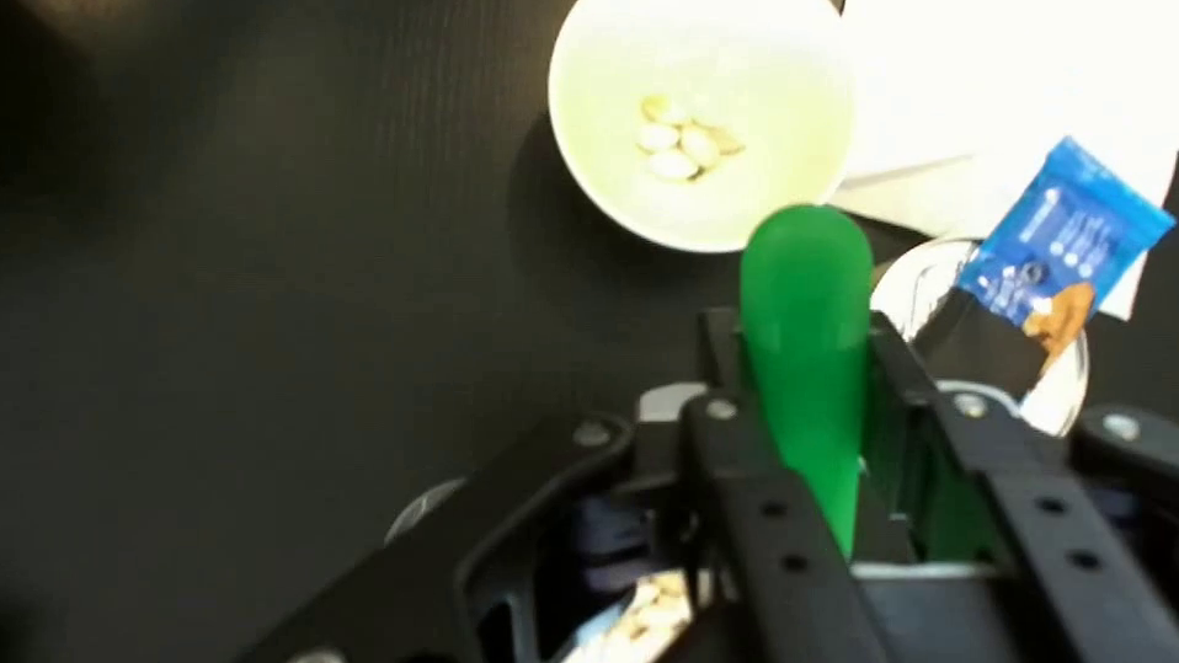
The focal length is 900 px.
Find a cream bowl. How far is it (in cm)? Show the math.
Pixel: (703, 31)
Edge pixels: (548, 95), (853, 95)
Apparent span = 853 - 548 = 305 px
Physical span ~ 11.1 cm
Distance = focal length * physical span / apparent span = 900 * 11.1 / 305 = 32.8 cm
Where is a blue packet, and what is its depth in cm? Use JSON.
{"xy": [1068, 233], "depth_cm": 31.9}
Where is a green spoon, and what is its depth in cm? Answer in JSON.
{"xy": [806, 276], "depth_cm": 14.7}
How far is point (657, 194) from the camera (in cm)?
36.6
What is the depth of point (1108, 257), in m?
0.319
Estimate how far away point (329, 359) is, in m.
0.360
